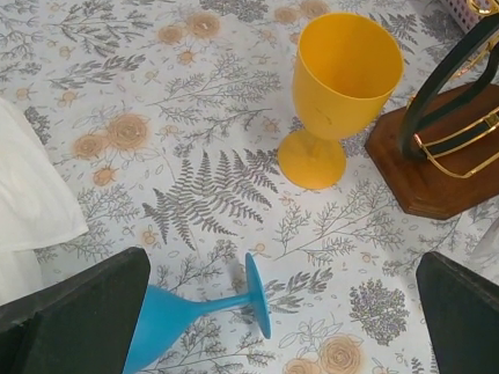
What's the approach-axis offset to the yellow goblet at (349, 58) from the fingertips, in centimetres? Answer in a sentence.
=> The remaining forward travel before the fingers are even with the yellow goblet at (349, 58) is 26.3 cm.
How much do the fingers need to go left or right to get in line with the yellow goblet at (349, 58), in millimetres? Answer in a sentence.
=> The TCP must translate sideways to align with the yellow goblet at (349, 58), by 57 mm to the right.
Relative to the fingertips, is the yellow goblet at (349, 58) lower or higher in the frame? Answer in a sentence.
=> In the frame, the yellow goblet at (349, 58) appears higher than the fingertips.
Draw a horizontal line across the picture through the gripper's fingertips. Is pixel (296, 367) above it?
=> No.
